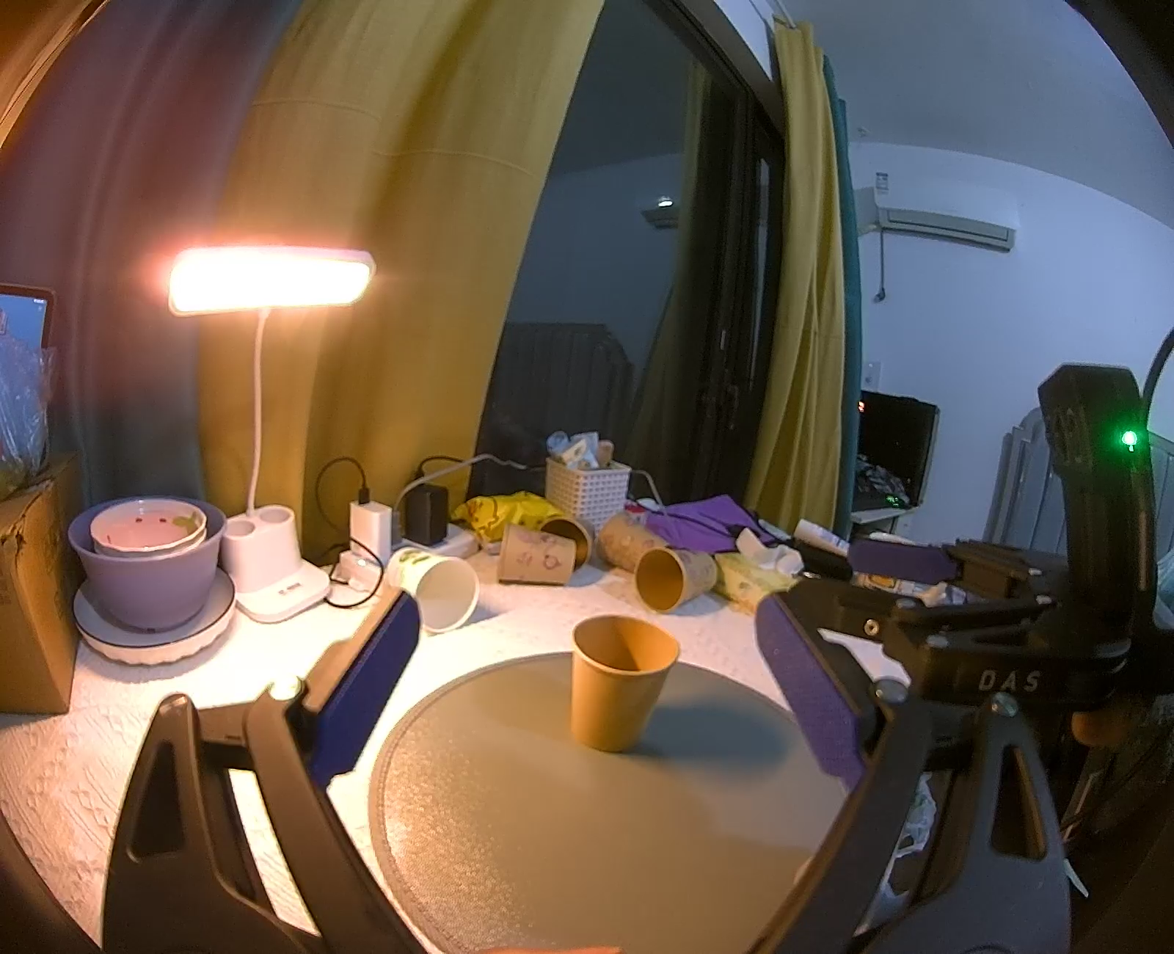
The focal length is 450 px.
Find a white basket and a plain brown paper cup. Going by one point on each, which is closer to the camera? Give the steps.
White basket: at (593, 498), depth ≈ 64.3 cm
Plain brown paper cup: at (625, 538), depth ≈ 56.5 cm
Depths: 56.5 < 64.3
Answer: plain brown paper cup
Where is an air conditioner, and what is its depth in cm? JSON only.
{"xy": [927, 207], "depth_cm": 150.0}
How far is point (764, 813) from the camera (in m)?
0.206
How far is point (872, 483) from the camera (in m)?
1.515
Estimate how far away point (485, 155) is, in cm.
41.1
